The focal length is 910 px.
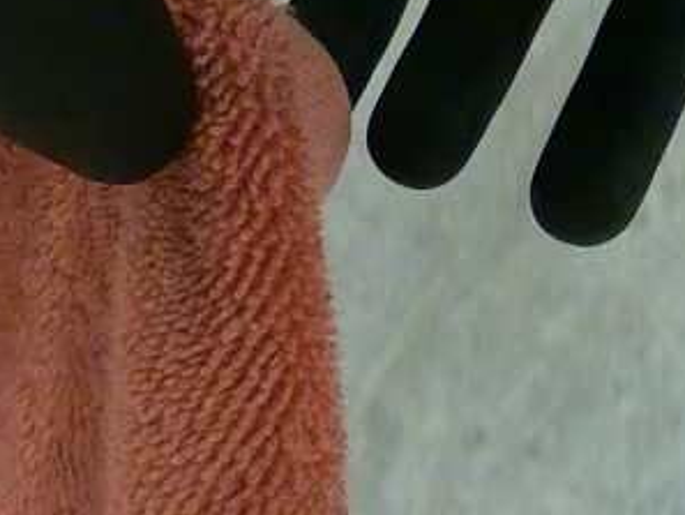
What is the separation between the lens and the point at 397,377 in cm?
73.4

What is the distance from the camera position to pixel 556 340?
2.210 ft

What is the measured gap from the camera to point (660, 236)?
2.104ft

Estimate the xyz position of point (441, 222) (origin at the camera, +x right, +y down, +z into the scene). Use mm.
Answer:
(78, -28, 720)

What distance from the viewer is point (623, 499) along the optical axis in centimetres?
64.7

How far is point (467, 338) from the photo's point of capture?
70.7 centimetres

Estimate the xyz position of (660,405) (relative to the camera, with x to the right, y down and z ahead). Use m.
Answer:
(0.218, 0.101, 0.638)

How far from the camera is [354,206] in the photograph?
2.492ft

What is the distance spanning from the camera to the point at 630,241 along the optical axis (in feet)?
2.138

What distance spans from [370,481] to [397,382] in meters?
0.084

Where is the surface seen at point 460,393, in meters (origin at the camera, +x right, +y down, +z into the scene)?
(0.090, 0.104, 0.708)

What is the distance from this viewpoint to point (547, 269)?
679 mm

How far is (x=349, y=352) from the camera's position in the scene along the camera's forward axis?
2.481 feet

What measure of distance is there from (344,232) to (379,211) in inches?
1.43
